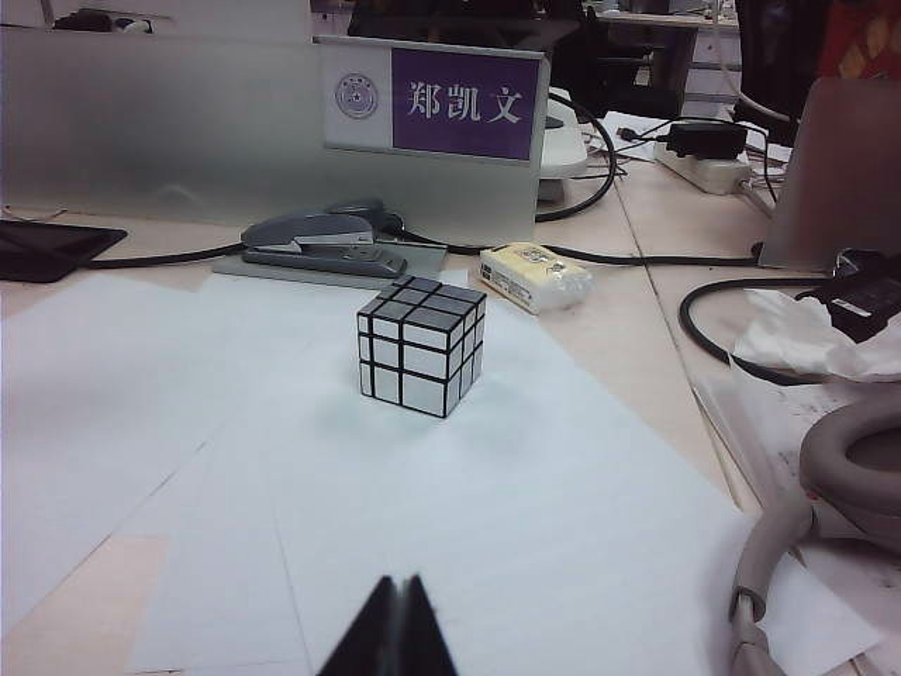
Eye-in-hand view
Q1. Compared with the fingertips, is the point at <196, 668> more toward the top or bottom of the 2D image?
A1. bottom

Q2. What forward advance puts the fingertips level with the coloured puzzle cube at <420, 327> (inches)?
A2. 9.4 in

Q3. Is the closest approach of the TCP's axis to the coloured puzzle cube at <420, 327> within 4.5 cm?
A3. nope

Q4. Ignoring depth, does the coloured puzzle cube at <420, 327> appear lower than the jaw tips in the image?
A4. nope

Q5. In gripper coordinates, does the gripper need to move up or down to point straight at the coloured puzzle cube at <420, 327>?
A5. down

